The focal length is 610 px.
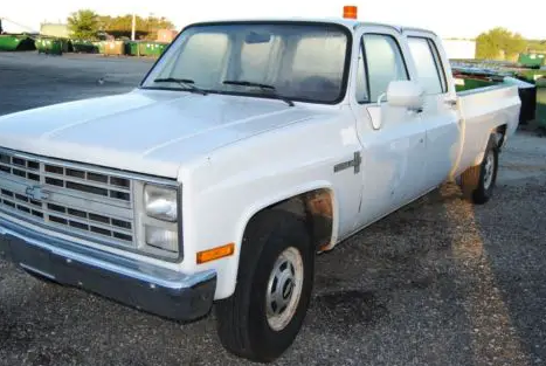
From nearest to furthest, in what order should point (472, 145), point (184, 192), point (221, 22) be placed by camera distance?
point (184, 192) → point (221, 22) → point (472, 145)

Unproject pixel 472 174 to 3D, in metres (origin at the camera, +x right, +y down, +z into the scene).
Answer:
(2.14, -0.09, 6.56)

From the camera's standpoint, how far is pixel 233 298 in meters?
3.09

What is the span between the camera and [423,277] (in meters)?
4.75

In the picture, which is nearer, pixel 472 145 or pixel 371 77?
pixel 371 77

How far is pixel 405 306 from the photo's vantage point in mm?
4210

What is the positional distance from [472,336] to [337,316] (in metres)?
0.85

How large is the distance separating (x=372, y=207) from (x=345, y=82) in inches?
34.8

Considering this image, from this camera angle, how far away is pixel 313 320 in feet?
12.9

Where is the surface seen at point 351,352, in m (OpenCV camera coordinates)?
(0.45, 0.98, 3.58)

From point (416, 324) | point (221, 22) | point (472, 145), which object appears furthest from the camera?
point (472, 145)

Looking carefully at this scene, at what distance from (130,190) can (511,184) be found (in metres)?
6.45

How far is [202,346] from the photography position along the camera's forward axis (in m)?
3.58

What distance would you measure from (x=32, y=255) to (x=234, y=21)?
2388 mm

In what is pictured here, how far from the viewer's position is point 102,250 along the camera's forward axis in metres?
2.97

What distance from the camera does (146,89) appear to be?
4.53 metres

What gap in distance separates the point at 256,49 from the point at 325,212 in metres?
1.37

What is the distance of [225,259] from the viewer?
2889 millimetres

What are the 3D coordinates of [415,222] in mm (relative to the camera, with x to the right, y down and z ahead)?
(1435, 398, 6163)

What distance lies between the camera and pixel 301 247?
3.40 metres

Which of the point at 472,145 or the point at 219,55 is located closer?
the point at 219,55

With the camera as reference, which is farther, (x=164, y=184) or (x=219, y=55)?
(x=219, y=55)

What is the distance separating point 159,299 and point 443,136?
3.25m
